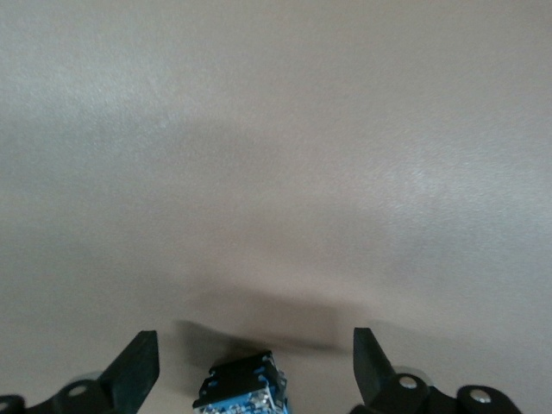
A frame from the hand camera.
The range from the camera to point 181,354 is sixteen centimetres.
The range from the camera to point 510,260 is fifteen centimetres.
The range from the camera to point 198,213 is fifteen centimetres.
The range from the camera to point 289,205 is fifteen centimetres.
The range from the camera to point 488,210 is fifteen centimetres.
